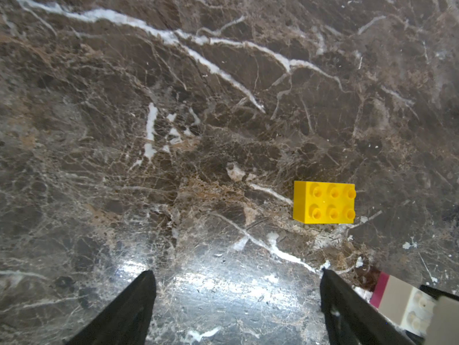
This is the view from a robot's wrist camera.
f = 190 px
Left or right: which way must the jaws travel to line up with the yellow brick?
=> right
how far do I still have to push forward to be even with the yellow brick
(in inches)
=> 2.7 inches
